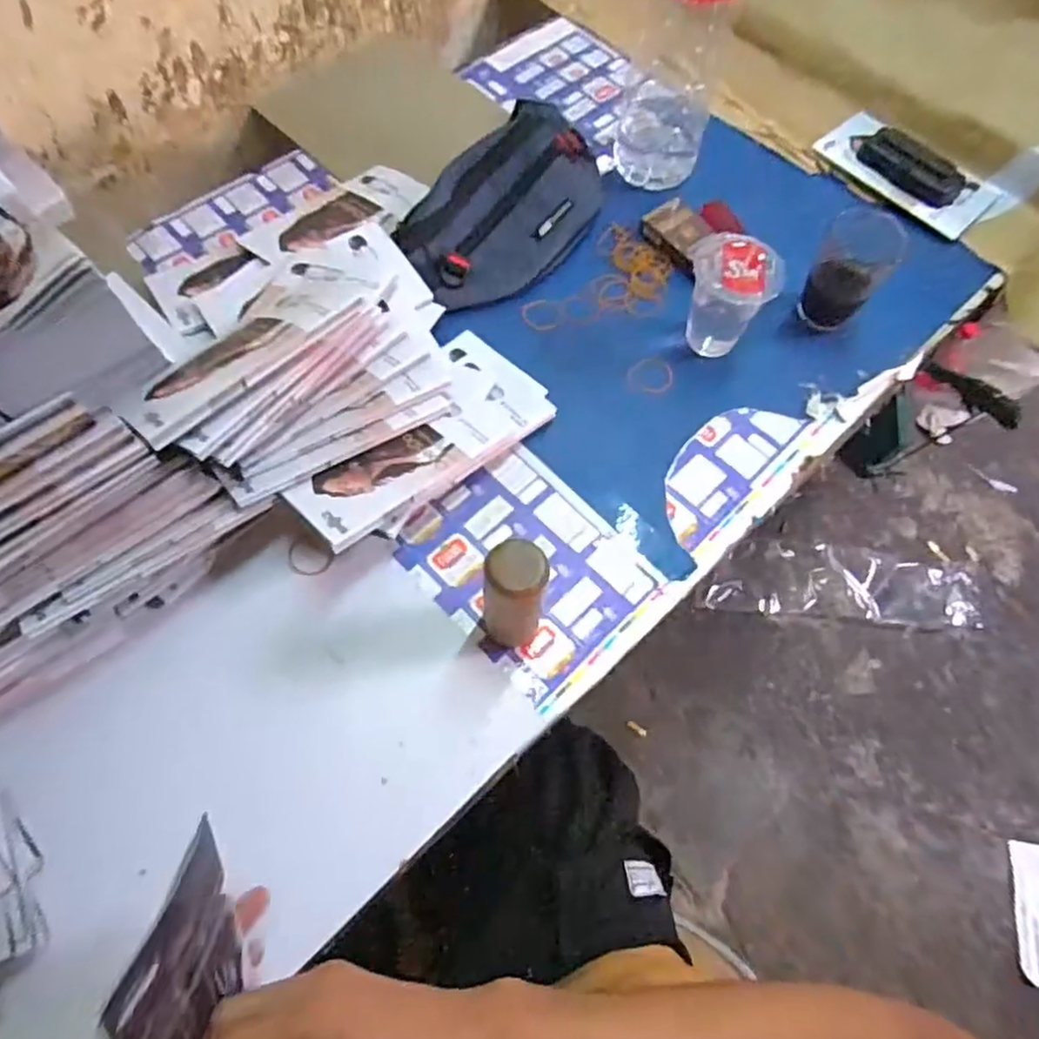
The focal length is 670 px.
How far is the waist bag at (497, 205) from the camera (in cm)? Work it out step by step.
Opposite edges: (426, 285), (585, 140)
Physical size ≈ 20.2 cm
Size in the image = sqrt((585 - 426)^2 + (285 - 140)^2) = 215 px
Depth = focal length * physical size / size in the image = 670 * 20.2 / 215 = 62.9 cm
